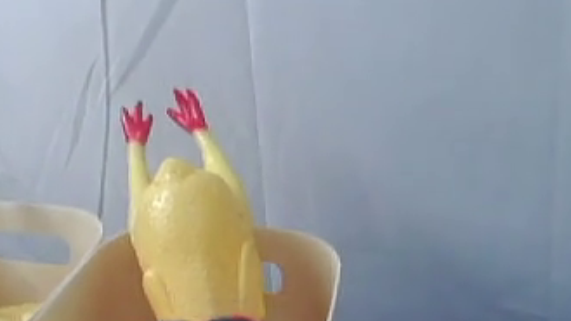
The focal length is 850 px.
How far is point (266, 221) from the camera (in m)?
0.800
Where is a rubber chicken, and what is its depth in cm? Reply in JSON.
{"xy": [191, 224], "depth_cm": 56.0}
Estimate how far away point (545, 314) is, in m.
0.733
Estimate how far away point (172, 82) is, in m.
0.784
